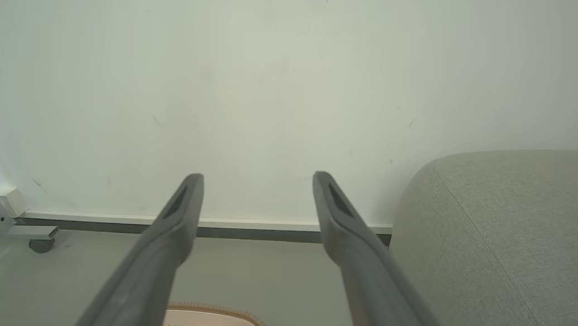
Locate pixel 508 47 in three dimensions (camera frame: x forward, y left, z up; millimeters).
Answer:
(502, -385, 202)

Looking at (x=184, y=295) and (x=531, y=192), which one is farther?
(x=184, y=295)

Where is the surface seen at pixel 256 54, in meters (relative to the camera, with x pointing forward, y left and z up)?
(0.544, 0.064, 0.214)

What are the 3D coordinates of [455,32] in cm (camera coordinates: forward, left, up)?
(50.1, -29.0, 22.7)

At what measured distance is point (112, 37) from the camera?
0.550 metres

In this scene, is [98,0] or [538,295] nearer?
[538,295]

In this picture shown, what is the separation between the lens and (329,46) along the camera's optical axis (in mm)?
527

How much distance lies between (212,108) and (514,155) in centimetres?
55.4

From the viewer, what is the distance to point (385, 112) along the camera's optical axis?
572 mm

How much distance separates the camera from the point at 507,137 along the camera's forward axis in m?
0.572

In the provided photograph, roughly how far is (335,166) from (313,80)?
196 mm

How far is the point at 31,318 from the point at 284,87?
77.6cm

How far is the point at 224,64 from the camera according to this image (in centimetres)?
55.7

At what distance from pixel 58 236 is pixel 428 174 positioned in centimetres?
102.0

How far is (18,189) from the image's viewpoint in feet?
2.461

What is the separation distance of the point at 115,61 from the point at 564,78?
87.7 cm

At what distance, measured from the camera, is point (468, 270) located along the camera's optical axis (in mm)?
318

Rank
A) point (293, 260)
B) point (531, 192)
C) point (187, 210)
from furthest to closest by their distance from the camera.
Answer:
point (293, 260), point (531, 192), point (187, 210)

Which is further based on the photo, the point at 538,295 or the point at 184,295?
the point at 184,295

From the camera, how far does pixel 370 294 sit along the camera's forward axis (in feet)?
0.212

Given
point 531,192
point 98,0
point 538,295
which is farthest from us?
point 98,0

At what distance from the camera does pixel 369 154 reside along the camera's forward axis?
0.615 m

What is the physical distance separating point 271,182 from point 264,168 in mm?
41
